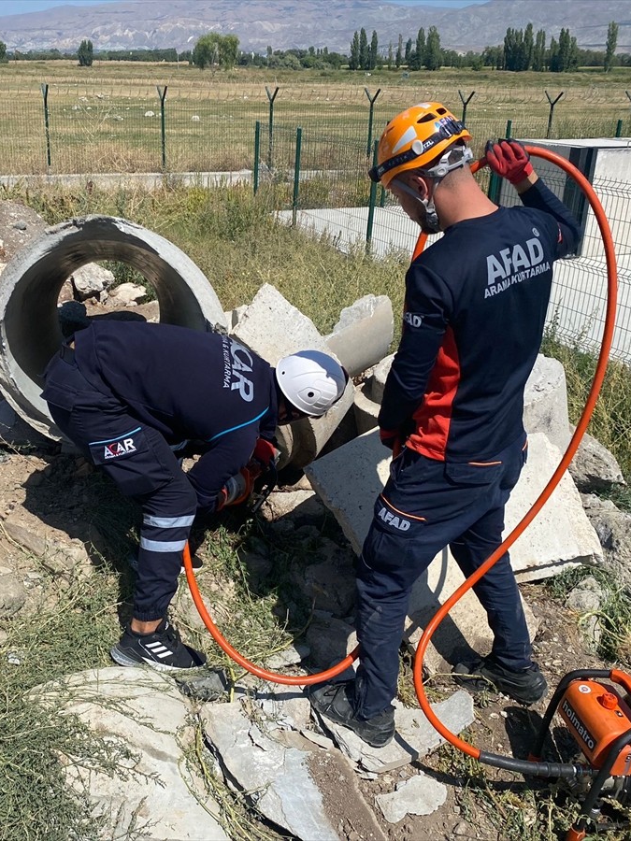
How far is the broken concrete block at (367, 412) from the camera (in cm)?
421.9
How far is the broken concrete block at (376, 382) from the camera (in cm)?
427.7
